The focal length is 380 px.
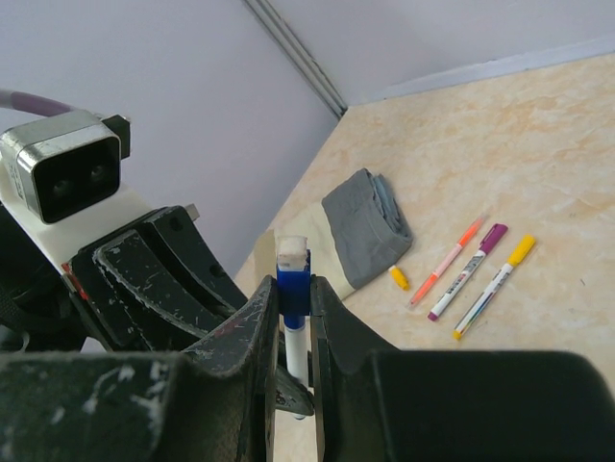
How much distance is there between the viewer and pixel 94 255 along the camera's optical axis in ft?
0.562

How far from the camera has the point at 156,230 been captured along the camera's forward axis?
0.617 feet

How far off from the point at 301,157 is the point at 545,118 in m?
0.541

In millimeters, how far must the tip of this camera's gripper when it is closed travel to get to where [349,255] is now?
410

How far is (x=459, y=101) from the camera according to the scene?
0.644 m

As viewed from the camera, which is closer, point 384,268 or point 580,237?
point 580,237

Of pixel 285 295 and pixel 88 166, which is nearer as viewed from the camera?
pixel 285 295

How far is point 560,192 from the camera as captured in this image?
425 mm

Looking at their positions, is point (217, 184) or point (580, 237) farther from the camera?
point (217, 184)

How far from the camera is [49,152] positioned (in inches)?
6.01

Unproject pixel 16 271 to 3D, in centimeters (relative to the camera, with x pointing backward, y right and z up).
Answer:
(-21.4, -16.7, -2.2)

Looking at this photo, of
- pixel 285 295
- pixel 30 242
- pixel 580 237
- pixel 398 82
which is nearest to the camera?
pixel 285 295

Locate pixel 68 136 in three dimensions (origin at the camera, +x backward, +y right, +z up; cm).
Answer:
(-16.1, -10.3, 4.2)

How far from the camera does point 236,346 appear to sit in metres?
0.081

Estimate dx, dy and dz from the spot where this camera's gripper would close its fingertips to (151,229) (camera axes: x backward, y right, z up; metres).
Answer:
(-0.040, -0.075, 0.022)

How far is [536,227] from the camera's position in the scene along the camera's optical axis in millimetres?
418

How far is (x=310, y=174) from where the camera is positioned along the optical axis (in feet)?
2.729

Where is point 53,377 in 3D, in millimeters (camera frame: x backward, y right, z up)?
(-33, -22, -13)

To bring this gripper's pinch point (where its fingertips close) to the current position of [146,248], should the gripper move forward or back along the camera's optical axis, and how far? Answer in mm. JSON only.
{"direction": "forward", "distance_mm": 33}

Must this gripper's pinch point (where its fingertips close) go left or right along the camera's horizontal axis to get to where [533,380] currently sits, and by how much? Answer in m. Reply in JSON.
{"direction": "right", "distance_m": 0.024}

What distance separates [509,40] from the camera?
591 millimetres

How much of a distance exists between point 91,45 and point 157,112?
0.146 m

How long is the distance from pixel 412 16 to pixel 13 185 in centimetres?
67.8

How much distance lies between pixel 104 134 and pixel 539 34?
0.638 m

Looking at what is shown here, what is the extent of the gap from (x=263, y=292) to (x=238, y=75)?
0.786 m

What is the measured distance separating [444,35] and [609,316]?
0.526 meters

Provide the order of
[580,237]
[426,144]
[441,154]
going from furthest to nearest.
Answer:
[426,144], [441,154], [580,237]
